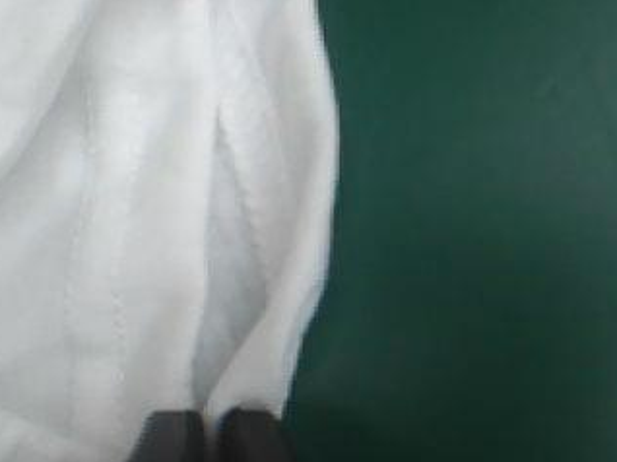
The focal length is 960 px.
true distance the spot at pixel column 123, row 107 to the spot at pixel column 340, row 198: 3.3 cm
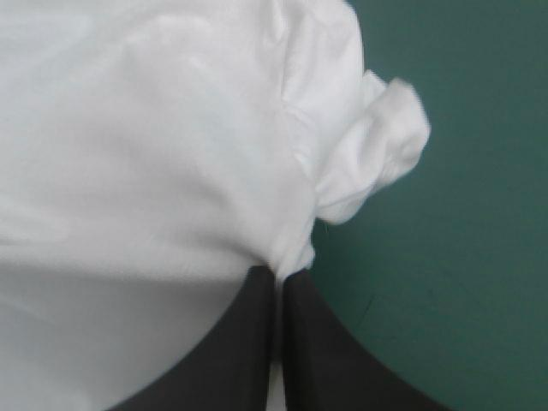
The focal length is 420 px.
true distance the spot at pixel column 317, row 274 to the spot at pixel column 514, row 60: 17.8 cm
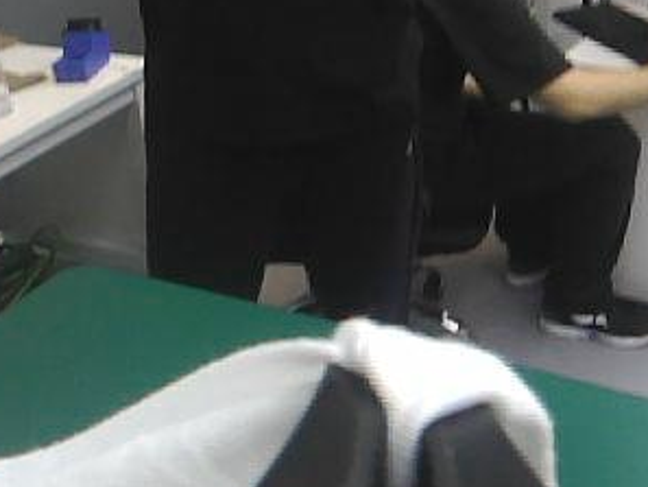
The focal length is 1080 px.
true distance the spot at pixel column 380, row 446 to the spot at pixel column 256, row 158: 137.0 cm
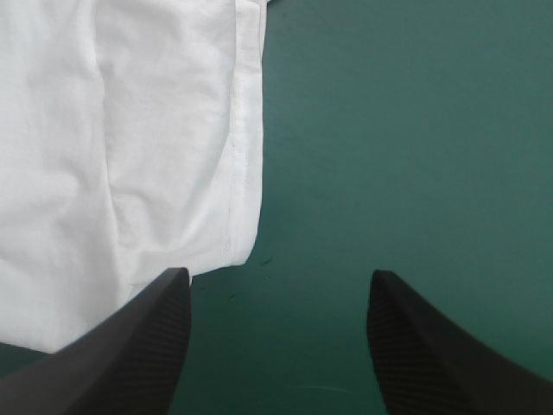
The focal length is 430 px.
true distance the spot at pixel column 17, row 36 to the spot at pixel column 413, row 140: 24.8 cm
